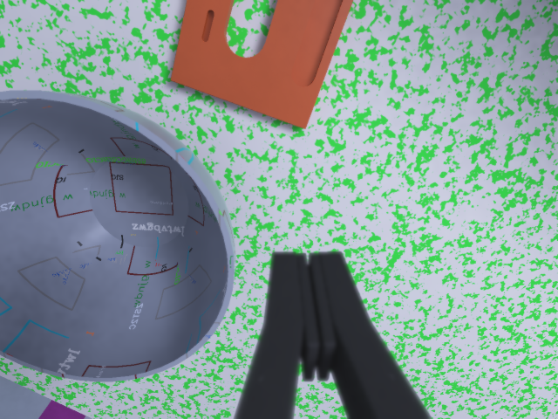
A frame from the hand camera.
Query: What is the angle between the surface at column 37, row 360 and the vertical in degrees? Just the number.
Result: 3
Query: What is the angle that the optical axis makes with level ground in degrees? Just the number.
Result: 68
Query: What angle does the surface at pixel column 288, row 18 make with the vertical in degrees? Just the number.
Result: 90
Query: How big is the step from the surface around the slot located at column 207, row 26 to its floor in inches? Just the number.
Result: 0.2
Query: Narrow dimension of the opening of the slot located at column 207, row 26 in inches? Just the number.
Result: 0.2
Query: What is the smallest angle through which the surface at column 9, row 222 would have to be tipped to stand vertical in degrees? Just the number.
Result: 26
